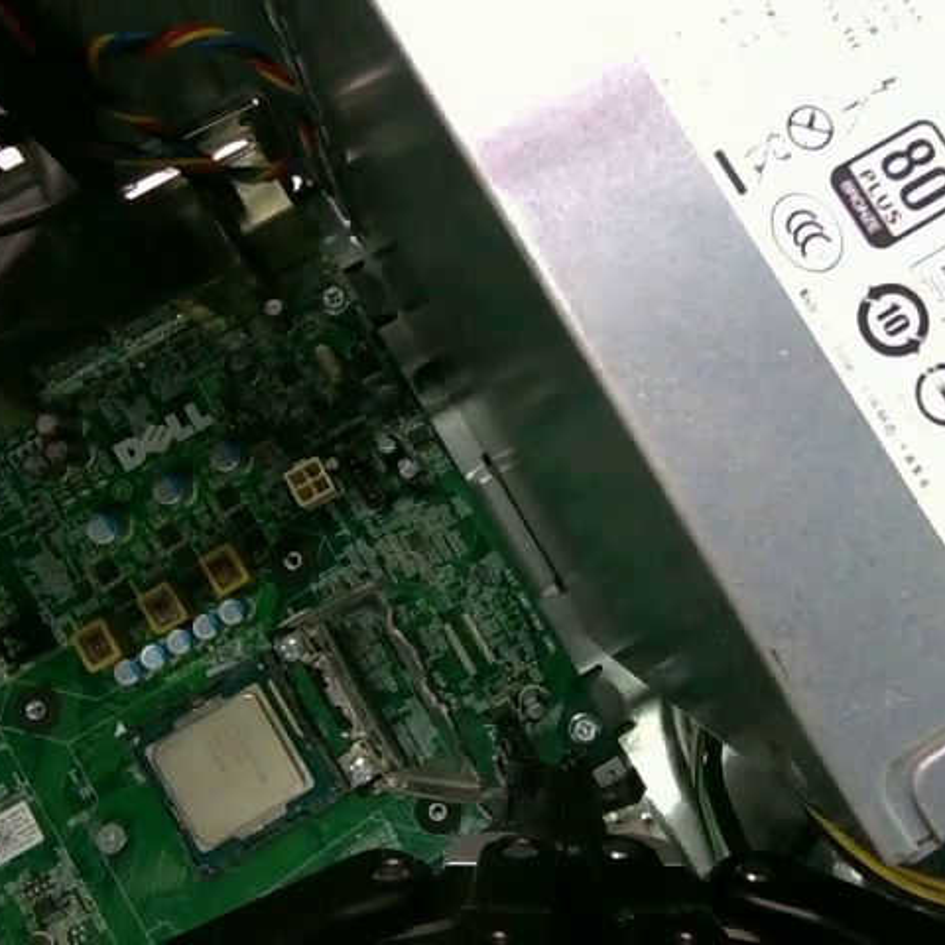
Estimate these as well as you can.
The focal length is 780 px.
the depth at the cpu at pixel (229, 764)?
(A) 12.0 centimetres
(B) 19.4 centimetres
(B) 19.4 centimetres
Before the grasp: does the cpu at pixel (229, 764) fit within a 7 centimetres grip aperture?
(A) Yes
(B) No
(A) Yes
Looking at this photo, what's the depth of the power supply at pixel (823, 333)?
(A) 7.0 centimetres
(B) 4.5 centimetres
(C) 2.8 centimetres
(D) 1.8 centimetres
(A) 7.0 centimetres
